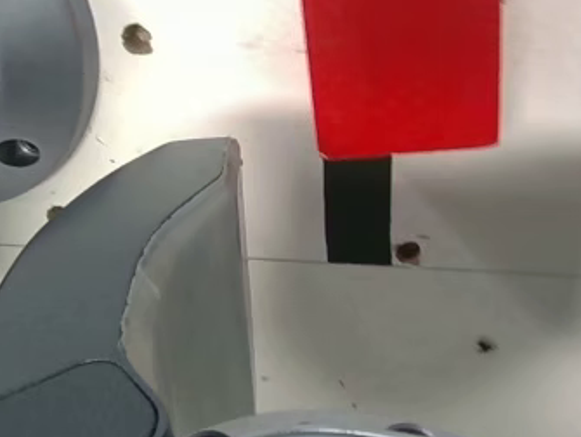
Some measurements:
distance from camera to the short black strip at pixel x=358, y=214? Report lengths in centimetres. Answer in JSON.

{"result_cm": 21}

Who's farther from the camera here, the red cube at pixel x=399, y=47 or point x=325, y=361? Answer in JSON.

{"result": "point x=325, y=361"}

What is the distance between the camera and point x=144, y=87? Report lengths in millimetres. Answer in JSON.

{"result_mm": 197}

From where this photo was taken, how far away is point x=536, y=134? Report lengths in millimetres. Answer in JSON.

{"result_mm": 190}

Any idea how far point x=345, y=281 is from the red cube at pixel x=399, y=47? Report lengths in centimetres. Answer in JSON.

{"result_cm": 10}

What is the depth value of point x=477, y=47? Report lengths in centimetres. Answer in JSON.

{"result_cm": 14}

